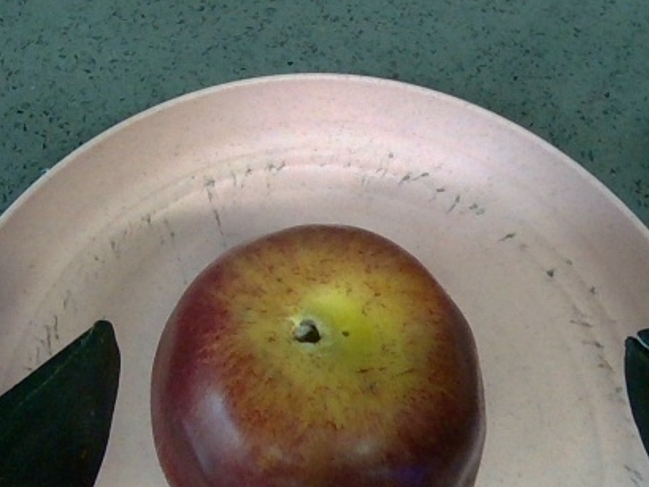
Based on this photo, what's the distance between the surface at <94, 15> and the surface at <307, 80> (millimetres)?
105 mm

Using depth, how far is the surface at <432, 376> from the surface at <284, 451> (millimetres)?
30 mm

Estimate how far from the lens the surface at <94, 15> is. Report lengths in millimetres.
255 mm

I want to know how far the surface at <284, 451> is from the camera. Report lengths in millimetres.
111 mm

